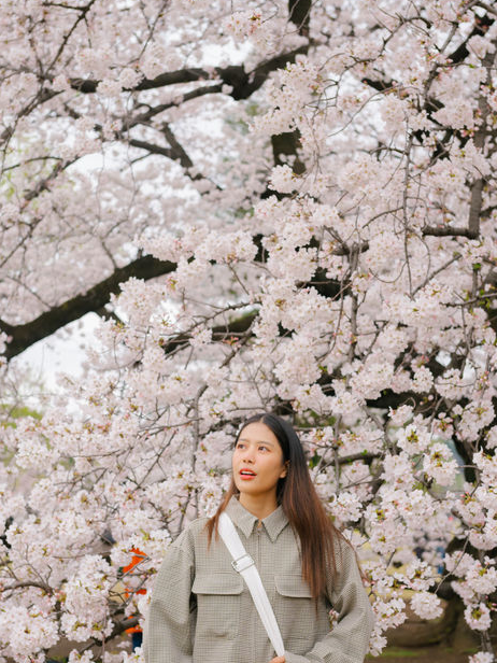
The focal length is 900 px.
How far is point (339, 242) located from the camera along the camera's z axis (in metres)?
3.45

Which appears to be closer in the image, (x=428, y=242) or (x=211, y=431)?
(x=211, y=431)

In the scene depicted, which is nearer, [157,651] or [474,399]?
[157,651]

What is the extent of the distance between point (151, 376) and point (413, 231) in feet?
3.64

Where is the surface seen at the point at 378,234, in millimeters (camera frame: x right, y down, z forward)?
(484, -363, 3380)

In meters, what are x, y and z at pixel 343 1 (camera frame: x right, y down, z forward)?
(0.80, -2.79, 7.69)

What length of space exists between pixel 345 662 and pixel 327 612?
0.19 meters

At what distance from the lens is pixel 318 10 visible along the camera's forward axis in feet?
24.6

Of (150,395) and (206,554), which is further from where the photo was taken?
(150,395)

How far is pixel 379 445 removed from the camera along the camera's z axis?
3448 mm

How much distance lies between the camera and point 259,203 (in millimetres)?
3680

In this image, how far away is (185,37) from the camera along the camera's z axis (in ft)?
26.0

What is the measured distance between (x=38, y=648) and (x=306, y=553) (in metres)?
1.08

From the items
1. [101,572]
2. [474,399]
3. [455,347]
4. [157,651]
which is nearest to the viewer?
[157,651]

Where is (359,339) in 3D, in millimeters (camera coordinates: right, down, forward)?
(506, 37, 4108)

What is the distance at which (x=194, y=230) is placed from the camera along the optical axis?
11.7 feet

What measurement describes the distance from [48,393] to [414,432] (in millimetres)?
1969

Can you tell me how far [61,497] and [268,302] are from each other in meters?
1.08

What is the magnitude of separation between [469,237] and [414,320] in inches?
34.3

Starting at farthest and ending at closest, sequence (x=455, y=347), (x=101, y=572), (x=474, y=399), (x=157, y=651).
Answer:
(x=455, y=347) > (x=474, y=399) > (x=101, y=572) > (x=157, y=651)

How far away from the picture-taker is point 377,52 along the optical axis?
168 inches

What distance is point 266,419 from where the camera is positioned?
98.5 inches

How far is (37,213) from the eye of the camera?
6481 mm
